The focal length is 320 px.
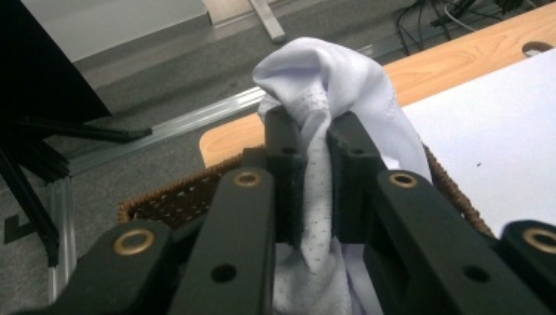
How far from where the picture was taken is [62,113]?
3.735 feet

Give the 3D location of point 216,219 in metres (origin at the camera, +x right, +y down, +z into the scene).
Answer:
(-0.013, 0.013, 0.066)

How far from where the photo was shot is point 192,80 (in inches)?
57.97

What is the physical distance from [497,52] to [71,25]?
1600mm

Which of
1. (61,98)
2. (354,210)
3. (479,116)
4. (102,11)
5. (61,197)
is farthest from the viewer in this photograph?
(102,11)

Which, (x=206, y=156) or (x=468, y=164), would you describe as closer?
(x=468, y=164)

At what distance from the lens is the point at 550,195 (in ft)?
1.16

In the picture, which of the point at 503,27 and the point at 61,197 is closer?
the point at 503,27

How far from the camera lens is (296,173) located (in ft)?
0.28

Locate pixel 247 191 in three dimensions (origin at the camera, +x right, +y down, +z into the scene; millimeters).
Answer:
(-7, 8, 75)

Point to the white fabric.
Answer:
(315, 178)

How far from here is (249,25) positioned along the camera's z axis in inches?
64.84

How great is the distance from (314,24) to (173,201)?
148.3 cm

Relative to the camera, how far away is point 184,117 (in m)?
1.36

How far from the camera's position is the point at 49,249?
1.07 metres

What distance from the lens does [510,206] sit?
1.155ft

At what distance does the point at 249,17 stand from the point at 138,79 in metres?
0.65

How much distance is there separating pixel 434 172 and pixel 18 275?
4.383 ft
